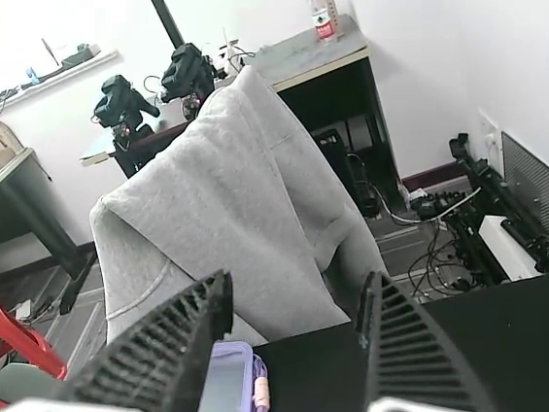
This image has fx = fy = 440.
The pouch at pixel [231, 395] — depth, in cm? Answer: about 48.2 cm
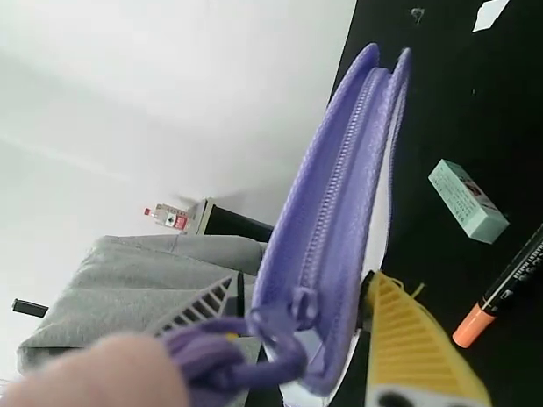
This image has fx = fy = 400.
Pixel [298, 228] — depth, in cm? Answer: about 12.4 cm
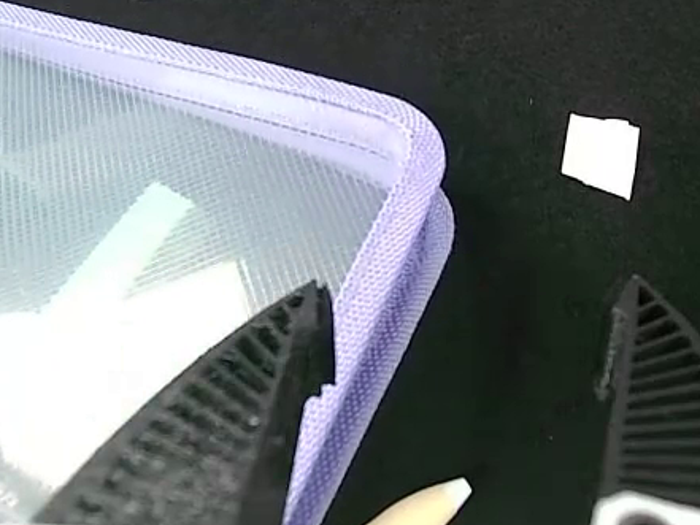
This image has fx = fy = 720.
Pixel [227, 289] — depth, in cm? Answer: about 19.0 cm
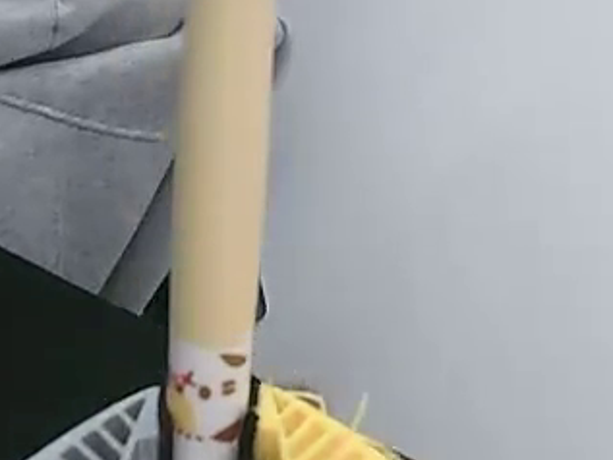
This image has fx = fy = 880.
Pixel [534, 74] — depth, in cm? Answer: about 92.6 cm
